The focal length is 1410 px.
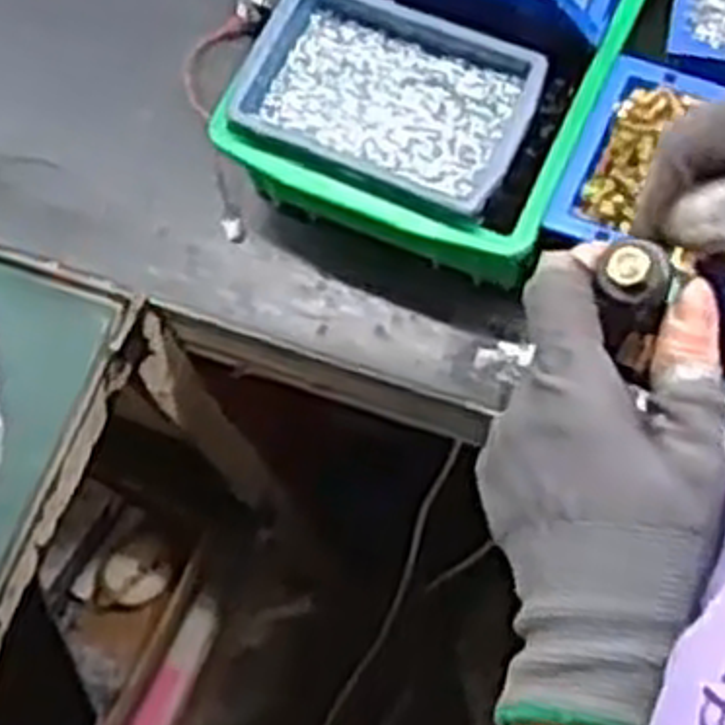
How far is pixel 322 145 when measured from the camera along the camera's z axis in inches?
28.12

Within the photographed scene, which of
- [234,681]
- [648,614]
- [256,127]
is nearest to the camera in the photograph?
[648,614]

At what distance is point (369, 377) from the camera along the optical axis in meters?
0.756

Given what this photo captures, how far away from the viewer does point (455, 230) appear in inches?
27.05

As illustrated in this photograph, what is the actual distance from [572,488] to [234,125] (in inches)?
13.60

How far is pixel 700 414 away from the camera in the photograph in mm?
435

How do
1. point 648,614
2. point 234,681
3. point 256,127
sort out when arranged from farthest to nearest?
point 234,681 → point 256,127 → point 648,614

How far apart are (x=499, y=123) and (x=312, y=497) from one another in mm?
713

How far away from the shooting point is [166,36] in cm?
82.1

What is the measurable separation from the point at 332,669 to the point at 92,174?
730 mm

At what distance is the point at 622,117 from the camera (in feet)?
2.286

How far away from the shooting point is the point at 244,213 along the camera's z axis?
77.5 centimetres

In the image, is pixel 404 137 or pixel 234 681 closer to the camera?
pixel 404 137

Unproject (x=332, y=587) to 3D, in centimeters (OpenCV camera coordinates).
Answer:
(-2.8, 21.2, 138.9)

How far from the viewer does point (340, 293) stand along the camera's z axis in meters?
0.763

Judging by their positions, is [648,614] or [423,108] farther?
[423,108]

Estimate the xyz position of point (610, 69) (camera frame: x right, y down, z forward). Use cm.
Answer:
(12.7, -14.9, 70.7)

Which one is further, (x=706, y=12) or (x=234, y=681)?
(x=234, y=681)

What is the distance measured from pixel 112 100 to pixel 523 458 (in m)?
0.450

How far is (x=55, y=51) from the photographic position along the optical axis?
2.709ft

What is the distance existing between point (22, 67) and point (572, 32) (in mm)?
330

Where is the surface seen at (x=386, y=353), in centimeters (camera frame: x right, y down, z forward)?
(1.3, -0.5, 75.2)

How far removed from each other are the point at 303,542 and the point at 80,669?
0.379 m
